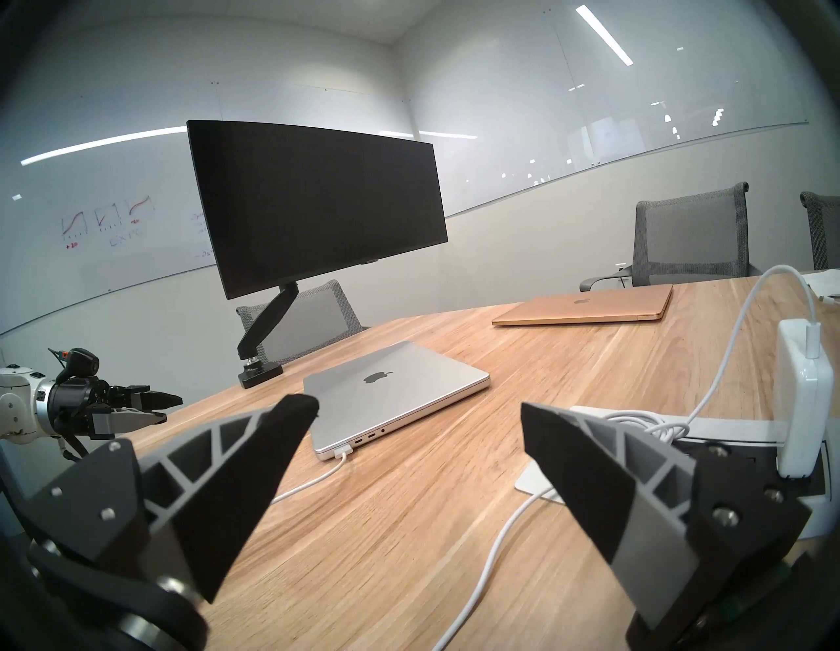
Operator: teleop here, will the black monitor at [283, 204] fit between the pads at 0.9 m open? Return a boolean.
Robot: True
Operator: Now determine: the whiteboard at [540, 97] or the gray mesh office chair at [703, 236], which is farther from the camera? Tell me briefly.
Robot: The whiteboard sits farther back.
